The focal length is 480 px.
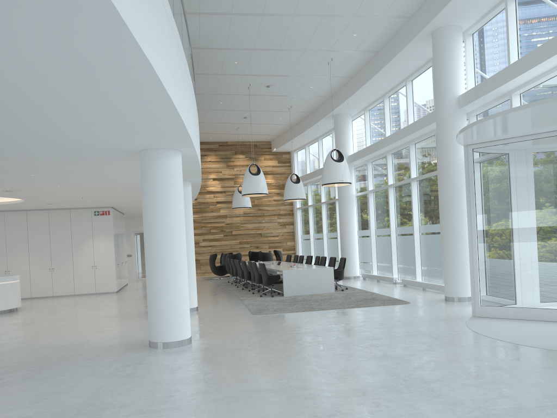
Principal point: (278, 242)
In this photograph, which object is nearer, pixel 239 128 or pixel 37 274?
pixel 37 274

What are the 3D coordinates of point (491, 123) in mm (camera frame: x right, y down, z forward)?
(3117, -1739, 7042)

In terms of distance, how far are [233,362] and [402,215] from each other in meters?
10.2

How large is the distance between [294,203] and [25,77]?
68.8 ft

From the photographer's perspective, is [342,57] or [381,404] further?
[342,57]

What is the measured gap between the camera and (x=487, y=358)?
5905mm

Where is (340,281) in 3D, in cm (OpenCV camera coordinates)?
(220, 140, 1719)

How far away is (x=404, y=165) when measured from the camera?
1494cm

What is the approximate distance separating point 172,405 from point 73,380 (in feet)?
6.00

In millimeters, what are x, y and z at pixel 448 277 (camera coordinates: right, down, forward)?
(3847, 801, 10916)

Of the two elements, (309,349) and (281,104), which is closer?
(309,349)

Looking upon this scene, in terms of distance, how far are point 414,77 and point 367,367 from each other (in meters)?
10.7

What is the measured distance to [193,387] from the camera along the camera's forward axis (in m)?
5.35

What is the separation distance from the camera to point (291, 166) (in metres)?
25.0

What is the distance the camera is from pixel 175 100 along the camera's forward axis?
5.33 m

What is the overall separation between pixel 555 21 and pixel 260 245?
17.7m

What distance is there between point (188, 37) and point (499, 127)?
534cm

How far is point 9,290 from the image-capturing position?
13.1 m

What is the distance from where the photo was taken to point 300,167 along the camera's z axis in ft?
80.5

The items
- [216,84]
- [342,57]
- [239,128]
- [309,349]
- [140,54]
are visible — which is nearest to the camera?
[140,54]

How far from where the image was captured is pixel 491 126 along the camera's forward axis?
7.26 metres

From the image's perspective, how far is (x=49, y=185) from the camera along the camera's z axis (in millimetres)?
11035

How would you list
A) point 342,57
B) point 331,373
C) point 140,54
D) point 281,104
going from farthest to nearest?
point 281,104 → point 342,57 → point 331,373 → point 140,54
